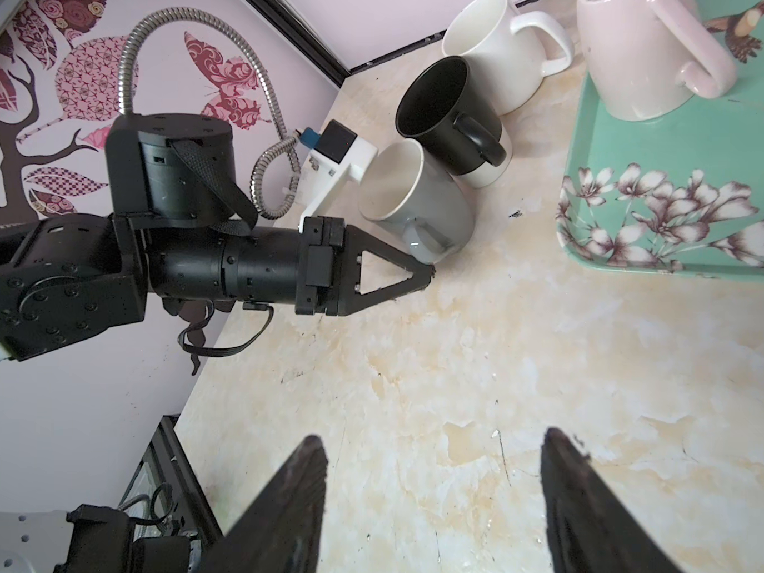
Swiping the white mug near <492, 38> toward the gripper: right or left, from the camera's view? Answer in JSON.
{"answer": "left"}
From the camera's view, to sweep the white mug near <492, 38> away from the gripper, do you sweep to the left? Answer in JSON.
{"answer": "no"}
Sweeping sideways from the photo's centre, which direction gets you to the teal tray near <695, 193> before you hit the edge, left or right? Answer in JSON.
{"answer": "right"}
